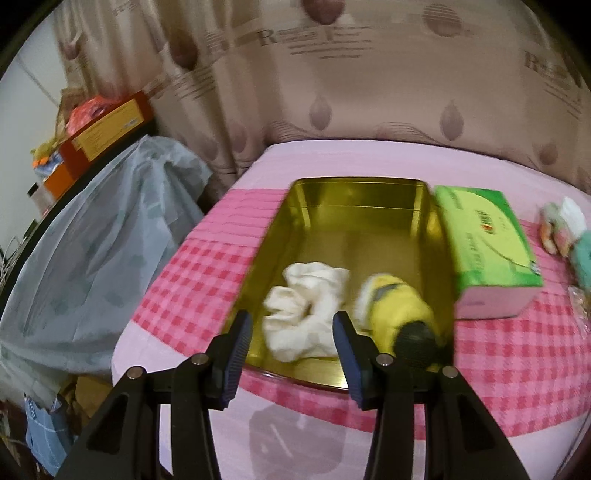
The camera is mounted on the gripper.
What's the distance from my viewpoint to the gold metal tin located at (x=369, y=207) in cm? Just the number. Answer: 29.0
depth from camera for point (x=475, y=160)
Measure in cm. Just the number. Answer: 31.5
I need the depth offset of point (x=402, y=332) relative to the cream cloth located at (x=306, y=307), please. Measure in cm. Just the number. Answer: -4.2
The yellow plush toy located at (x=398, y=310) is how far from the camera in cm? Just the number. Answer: 15.6
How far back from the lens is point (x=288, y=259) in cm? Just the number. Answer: 26.5
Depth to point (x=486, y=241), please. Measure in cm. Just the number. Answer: 13.8
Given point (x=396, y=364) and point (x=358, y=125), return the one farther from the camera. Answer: point (x=358, y=125)
